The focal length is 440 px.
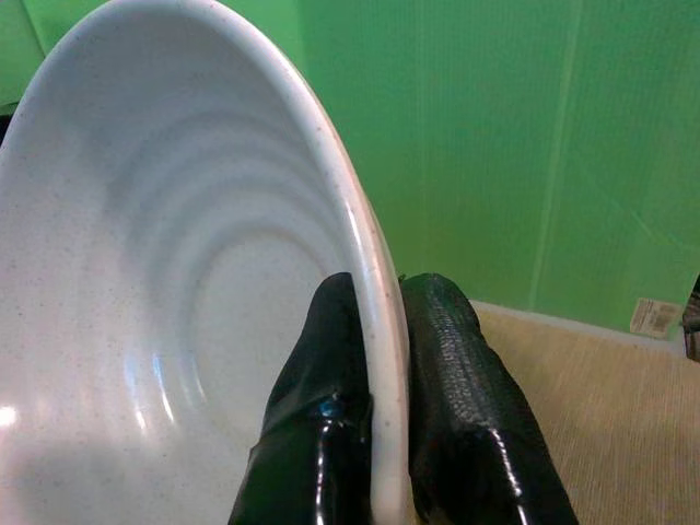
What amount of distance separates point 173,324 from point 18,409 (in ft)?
0.184

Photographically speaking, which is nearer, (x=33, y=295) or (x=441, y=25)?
(x=33, y=295)

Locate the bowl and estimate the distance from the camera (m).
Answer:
[165, 283], 0.150 m

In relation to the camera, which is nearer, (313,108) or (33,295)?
(313,108)

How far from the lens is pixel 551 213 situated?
310 mm

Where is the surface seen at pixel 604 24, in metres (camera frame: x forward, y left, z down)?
(0.245, -0.140, -0.129)

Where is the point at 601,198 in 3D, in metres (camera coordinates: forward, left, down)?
(0.289, -0.163, -0.039)

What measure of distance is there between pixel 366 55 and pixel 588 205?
185mm

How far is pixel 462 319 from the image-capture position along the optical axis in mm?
71

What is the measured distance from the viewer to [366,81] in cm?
32.5

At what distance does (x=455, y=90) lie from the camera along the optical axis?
29.8 cm

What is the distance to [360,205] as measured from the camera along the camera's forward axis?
63 mm

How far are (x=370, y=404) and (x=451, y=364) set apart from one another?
13 mm

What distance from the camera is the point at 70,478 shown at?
14.3 centimetres

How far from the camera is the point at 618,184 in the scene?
0.280 m

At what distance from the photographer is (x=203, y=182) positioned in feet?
0.438

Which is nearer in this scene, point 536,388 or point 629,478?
point 629,478

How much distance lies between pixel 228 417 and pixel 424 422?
101 mm
